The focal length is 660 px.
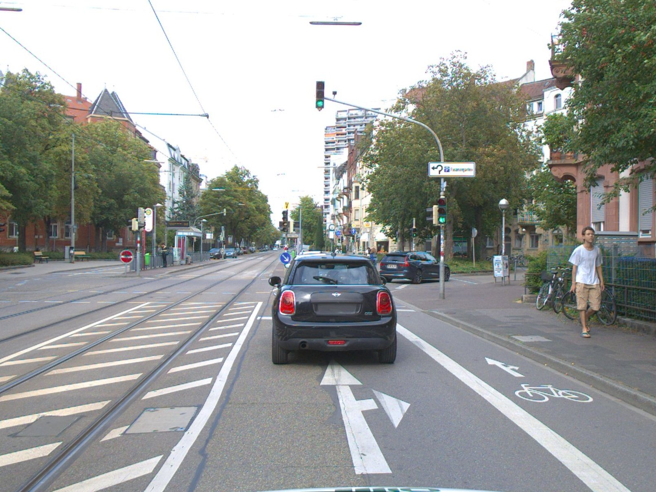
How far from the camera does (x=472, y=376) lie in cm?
812

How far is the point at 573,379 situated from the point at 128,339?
290 inches

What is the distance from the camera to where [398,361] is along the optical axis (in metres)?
8.58

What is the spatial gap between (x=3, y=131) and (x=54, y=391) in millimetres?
47123

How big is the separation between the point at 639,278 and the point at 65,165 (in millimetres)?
54995

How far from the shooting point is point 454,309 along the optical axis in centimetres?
1666

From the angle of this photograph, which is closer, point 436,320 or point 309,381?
point 309,381

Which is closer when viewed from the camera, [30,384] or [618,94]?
[30,384]

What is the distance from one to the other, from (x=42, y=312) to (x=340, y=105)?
35.0ft

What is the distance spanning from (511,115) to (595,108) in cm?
3206

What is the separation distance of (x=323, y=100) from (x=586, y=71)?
12.3m

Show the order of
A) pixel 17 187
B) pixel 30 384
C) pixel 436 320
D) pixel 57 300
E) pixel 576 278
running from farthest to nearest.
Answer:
pixel 17 187, pixel 57 300, pixel 436 320, pixel 576 278, pixel 30 384

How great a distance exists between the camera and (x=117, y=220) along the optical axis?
67.2 metres

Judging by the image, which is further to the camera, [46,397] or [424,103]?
[424,103]

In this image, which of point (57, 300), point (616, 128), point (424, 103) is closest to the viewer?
point (616, 128)

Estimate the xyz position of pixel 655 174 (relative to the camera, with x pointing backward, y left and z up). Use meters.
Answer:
(-8.34, -4.20, 0.88)

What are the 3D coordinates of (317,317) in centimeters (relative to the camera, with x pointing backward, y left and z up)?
(-825, 12, -85)

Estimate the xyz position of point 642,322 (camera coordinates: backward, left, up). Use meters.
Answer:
(-11.59, -5.60, -1.29)

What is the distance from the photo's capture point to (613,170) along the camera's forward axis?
967cm

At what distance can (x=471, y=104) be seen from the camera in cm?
4030

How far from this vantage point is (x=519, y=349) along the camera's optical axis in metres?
10.3

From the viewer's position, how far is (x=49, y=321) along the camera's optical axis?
14362 mm

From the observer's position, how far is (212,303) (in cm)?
1908
